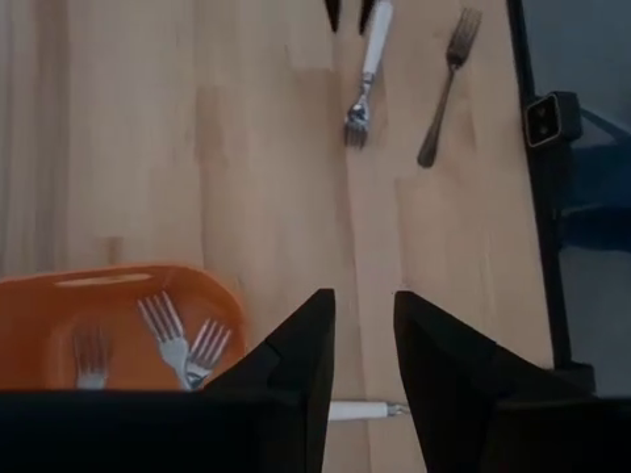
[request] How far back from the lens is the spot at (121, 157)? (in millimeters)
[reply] 391
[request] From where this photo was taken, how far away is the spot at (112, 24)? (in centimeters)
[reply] 41
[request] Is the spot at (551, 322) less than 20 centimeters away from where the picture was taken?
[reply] no
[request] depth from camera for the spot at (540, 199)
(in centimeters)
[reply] 44
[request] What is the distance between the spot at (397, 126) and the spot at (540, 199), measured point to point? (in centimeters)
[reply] 17
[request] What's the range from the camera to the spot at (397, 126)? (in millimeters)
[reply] 429
